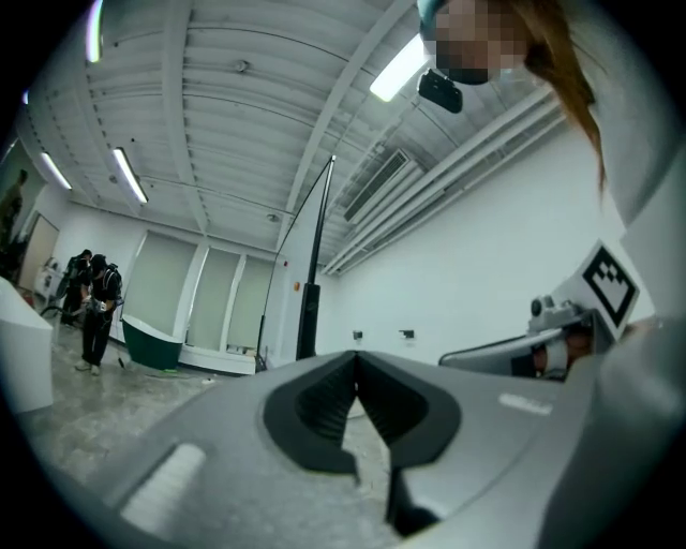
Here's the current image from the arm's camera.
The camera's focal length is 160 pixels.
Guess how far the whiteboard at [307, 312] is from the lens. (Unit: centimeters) 31.3 centimeters
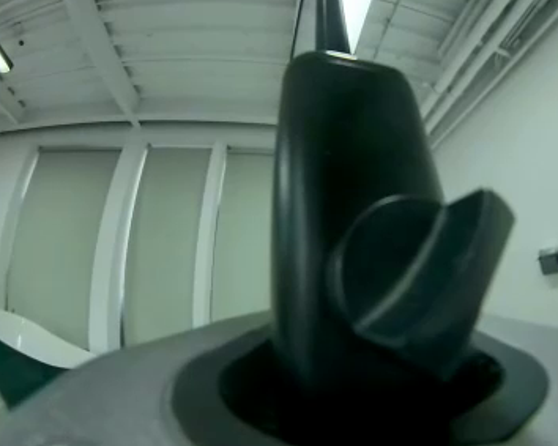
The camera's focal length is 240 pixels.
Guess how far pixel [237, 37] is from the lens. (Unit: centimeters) 149.2 centimeters
